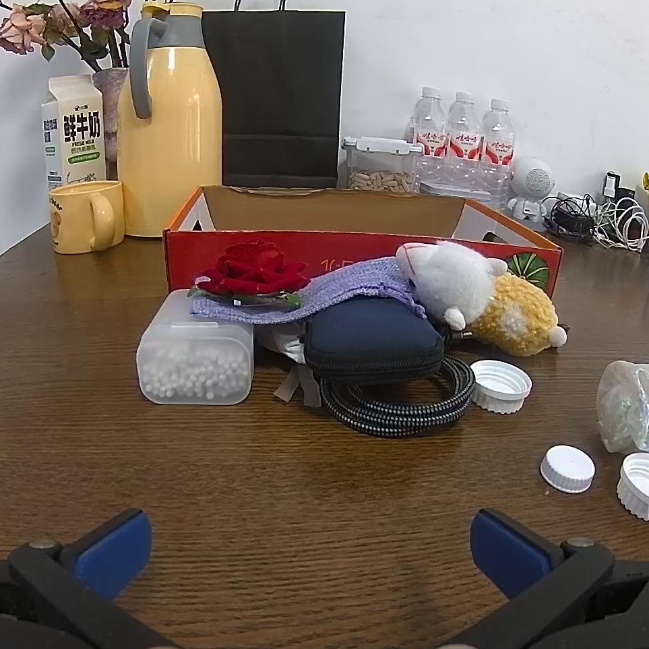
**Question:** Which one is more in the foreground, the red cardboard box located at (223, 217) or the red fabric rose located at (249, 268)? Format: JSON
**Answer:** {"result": "red fabric rose"}

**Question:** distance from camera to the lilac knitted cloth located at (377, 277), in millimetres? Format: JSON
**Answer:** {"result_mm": 301}

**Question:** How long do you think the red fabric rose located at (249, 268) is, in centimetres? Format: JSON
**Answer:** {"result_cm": 5.5}

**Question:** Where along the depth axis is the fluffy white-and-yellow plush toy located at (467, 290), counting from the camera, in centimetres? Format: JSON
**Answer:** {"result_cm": 27.8}

